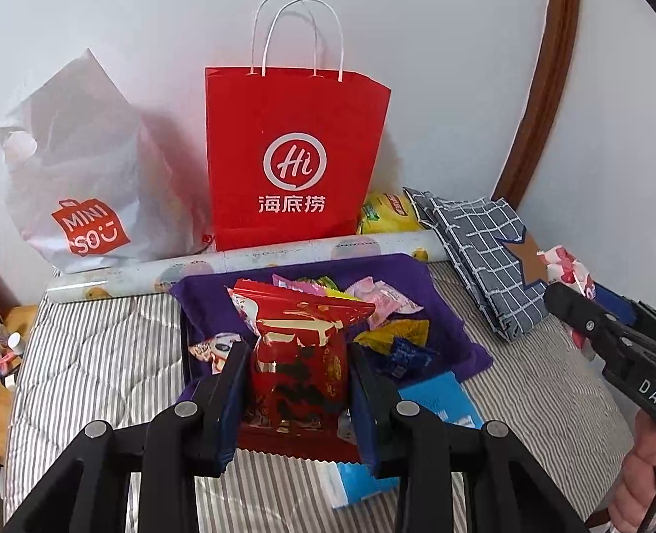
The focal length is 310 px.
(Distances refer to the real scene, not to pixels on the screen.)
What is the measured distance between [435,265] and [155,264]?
45.0 centimetres

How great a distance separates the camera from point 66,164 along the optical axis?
0.721ft

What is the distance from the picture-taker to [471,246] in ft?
1.53

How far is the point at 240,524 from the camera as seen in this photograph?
191 millimetres

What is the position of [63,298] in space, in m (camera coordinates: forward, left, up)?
(0.308, 0.365, -0.043)

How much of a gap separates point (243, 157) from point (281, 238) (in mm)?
142

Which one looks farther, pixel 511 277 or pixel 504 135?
pixel 504 135

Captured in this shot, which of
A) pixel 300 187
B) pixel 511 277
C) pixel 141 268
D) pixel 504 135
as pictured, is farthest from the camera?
pixel 504 135

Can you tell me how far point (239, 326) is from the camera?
1.156 feet

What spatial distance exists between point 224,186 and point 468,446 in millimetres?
392

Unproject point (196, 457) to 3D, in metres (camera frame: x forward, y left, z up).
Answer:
(0.058, 0.030, -0.045)

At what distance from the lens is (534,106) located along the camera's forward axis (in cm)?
51.8

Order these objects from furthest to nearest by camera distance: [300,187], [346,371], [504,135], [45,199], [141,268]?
[504,135] → [300,187] → [141,268] → [45,199] → [346,371]

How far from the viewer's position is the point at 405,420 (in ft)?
0.23

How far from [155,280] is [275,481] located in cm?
28.2

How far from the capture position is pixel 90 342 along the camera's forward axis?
0.954 feet

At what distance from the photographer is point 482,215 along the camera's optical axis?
586mm

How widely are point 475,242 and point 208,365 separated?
489mm

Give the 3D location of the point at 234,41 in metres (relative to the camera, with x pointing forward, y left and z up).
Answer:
(0.327, 0.119, 0.314)

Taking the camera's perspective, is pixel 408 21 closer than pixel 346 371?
No

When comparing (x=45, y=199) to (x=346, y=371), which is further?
(x=45, y=199)

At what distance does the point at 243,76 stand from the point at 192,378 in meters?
0.33

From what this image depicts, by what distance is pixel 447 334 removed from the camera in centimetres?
37.0
